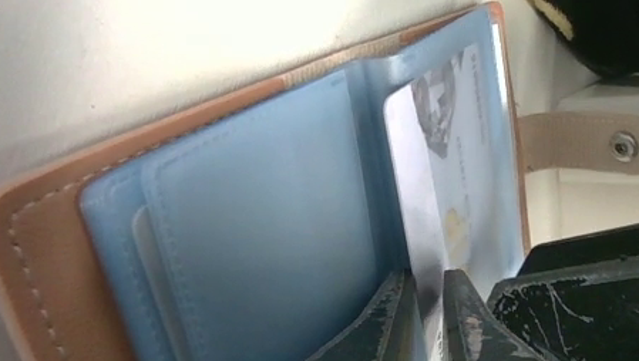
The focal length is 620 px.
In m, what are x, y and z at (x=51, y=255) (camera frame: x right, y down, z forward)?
(-0.032, 0.009, 0.083)

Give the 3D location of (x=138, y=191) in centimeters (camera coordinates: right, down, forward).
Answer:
(-2.4, 0.2, 8.9)

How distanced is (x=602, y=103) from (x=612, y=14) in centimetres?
5.0

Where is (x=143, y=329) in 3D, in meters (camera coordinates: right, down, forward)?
(-0.024, 0.021, 0.090)

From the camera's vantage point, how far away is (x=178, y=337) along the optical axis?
0.094 m

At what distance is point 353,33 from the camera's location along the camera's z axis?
142 millimetres

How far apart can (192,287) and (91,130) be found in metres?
0.027

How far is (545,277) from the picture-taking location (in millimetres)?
141

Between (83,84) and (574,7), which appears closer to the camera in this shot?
(83,84)

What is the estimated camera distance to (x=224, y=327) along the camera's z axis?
0.100 metres

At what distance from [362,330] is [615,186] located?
0.560 feet

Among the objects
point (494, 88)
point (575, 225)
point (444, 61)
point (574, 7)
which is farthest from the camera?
point (575, 225)

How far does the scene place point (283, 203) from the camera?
0.367ft

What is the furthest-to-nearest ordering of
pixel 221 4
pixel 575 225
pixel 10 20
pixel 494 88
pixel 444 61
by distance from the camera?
pixel 575 225 → pixel 494 88 → pixel 444 61 → pixel 221 4 → pixel 10 20

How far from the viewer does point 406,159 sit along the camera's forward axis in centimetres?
13.5

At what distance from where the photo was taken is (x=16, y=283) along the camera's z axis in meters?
0.080

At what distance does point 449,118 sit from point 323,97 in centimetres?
4.5

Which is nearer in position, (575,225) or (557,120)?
(557,120)

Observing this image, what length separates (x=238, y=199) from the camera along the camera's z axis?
10.3 centimetres

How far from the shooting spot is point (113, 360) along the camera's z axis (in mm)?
88

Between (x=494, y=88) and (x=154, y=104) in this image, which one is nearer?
(x=154, y=104)

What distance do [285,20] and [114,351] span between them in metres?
0.069

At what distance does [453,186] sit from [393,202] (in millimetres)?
28
